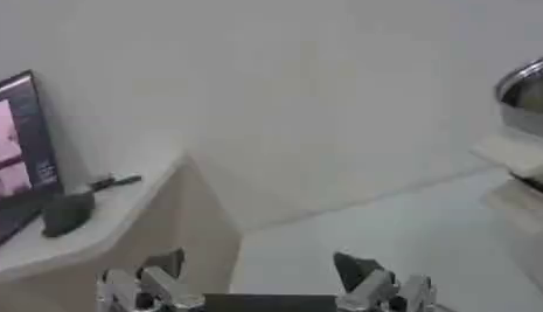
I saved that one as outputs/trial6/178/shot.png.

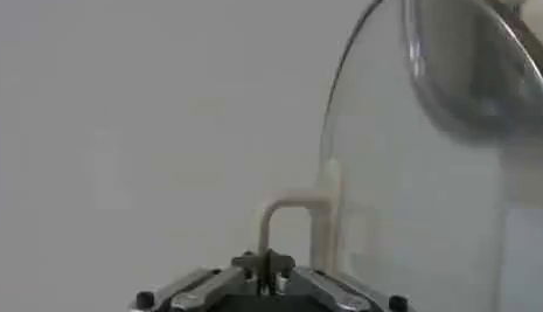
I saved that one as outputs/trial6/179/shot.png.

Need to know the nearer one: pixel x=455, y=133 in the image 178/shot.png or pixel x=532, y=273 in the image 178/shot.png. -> pixel x=532, y=273 in the image 178/shot.png
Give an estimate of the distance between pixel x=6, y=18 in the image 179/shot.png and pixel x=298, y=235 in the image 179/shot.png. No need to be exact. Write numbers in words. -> fifty-three centimetres
